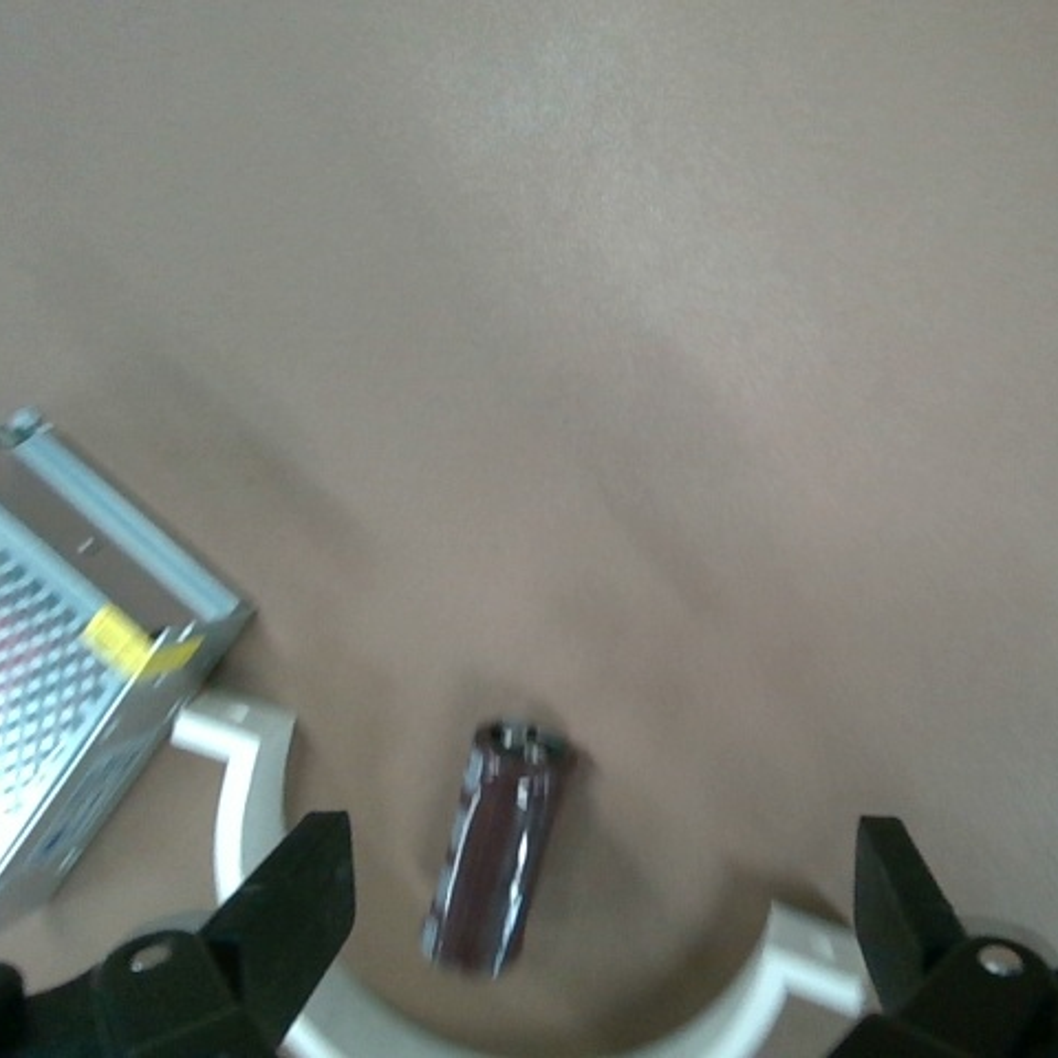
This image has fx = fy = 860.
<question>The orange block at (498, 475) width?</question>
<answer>No orange block visible</answer>
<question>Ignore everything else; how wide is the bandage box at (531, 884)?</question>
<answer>No bandage box in view</answer>
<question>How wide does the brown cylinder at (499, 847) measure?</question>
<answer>Approximately 2.6 cm</answer>
